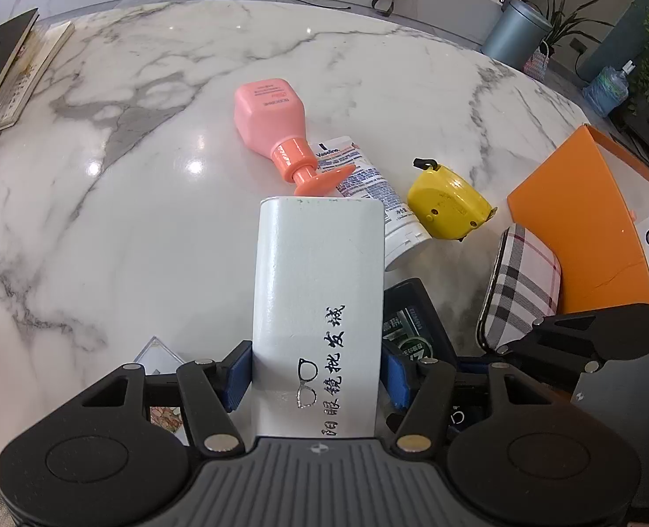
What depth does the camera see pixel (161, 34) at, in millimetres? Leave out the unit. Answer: 283
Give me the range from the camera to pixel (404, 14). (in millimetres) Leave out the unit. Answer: 1284
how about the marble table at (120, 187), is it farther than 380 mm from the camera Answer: no
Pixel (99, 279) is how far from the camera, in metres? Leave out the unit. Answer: 0.175
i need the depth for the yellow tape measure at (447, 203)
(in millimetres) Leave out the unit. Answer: 208
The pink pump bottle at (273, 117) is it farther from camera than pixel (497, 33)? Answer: no
